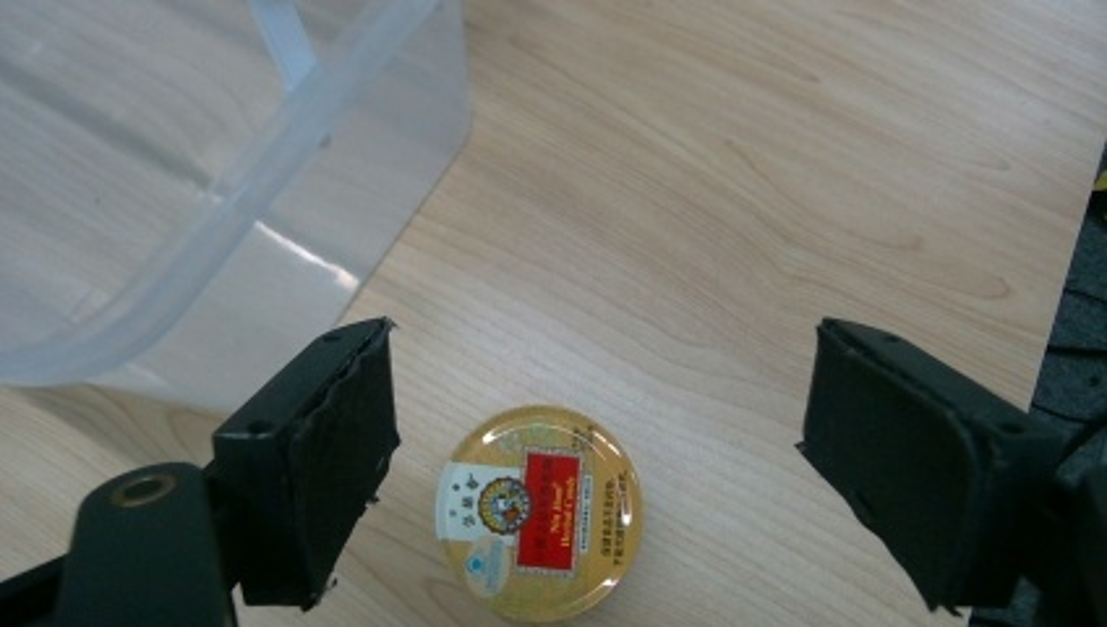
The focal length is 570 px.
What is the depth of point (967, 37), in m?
0.291
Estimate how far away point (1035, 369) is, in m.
0.236
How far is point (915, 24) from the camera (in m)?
0.291
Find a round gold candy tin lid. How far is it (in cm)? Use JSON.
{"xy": [539, 492], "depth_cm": 18.9}
